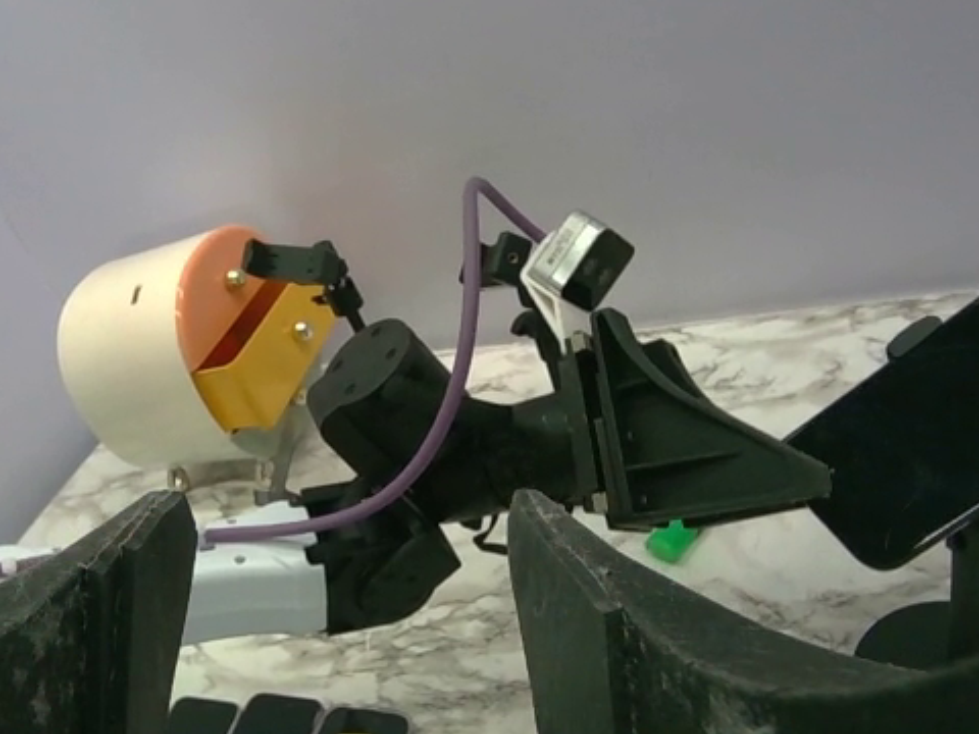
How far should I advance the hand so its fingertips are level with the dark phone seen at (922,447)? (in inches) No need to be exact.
~5 in
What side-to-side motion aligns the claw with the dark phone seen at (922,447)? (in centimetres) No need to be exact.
24 cm to the right
